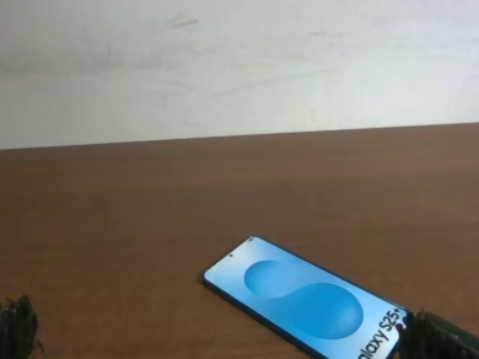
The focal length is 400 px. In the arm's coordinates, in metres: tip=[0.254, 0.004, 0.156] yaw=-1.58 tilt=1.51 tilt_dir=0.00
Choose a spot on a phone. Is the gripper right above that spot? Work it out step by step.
Phone: pixel (322, 312)
Going straight down, the gripper lands: below the image
Offset right in the image ≈ 0.063 m
Offset up in the image ≈ 0.152 m
Image right, in the arm's axes = (cos(yaw), sin(yaw)) = (cos(-1.58), sin(-1.58)) = (-0.009, -1.000)
Image up, in the arm's axes = (-sin(yaw), cos(yaw)) = (1.000, -0.009)
Move = offset right × image right + offset up × image up = 0.063 × (-0.009, -1.000) + 0.152 × (1.000, -0.009) = (0.151, -0.064) m
New position = tip + move = (0.254, 0.004) + (0.151, -0.064) = (0.405, -0.060) m
Distance to move = √(0.151² + (-0.064)²) = 0.164 m
Lined up (within 0.02 m)? 0.164 ≥ 0.02, so no
